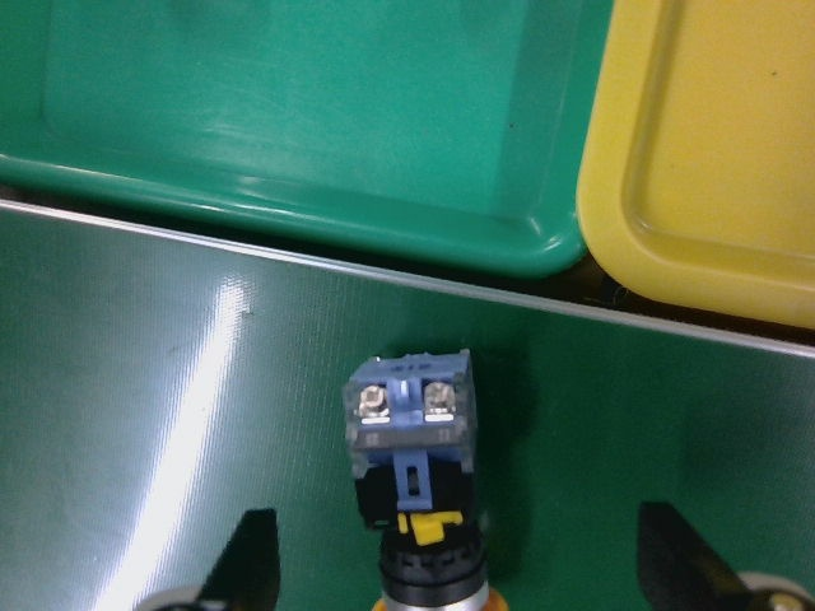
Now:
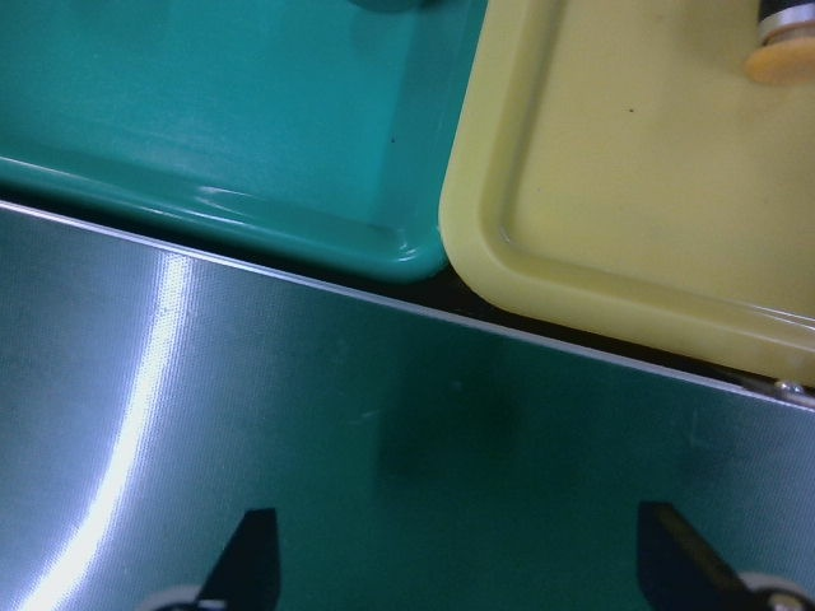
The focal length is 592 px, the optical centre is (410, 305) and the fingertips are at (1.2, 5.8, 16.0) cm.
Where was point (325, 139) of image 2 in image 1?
[440, 130]
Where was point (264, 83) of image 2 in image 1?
[372, 76]
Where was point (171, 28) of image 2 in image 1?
[272, 26]
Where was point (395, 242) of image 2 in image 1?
[527, 233]
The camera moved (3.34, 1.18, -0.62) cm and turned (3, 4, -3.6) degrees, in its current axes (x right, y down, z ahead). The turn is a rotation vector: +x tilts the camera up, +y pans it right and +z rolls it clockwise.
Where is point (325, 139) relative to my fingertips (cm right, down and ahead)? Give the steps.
In image 1: (440, 130)
Lens distortion: small
Corrected for the turn = (440, 130) rotated by (-3, -4, 3.6) degrees = (408, 164)
Parallax in x = 408 - 325 = 83 px
Pixels from centre = 408 - 410 = -2 px
Depth = (focal length * move right - pixels from centre * move ahead) / parallax = (592 * 3.34 - (-2) * (-0.62)) / 83 = (1977.28 - 1.24) / 83 = 1976.04 / 83 = 23.8 cm
Right of the camera = (x - centre x) * depth / focal length = (325 - 410) * 23.8 / 592 = -3.4 cm
Down from the camera = (y - centre y) * depth / focal length = (139 - 305) * 23.8 / 592 = -6.7 cm
Offset = (right, down, depth) - fingertips = (-3.4, -6.7, 23.8) - (1.2, 5.8, 16.0) = (-4.6, -12.5, 7.8) cm
Between the fingers? no
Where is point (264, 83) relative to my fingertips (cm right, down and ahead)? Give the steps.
In image 1: (372, 76)
Lens distortion: small
Corrected for the turn = (372, 76) rotated by (-3, -4, 3.6) degrees = (345, 107)
Parallax in x = 345 - 264 = 81 px
Pixels from centre = 345 - 410 = -65 px
Depth = (focal length * move right - pixels from centre * move ahead) / parallax = (592 * 3.34 - (-65) * (-0.62)) / 81 = (1977.28 - 40.3) / 81 = 1936.98 / 81 = 23.9 cm
Right of the camera = (x - centre x) * depth / focal length = (264 - 410) * 23.9 / 592 = -5.9 cm
Down from the camera = (y - centre y) * depth / focal length = (83 - 305) * 23.9 / 592 = -9.0 cm
Offset = (right, down, depth) - fingertips = (-5.9, -9.0, 23.9) - (1.2, 5.8, 16.0) = (-7.1, -14.8, 7.9) cm
Between the fingers? no
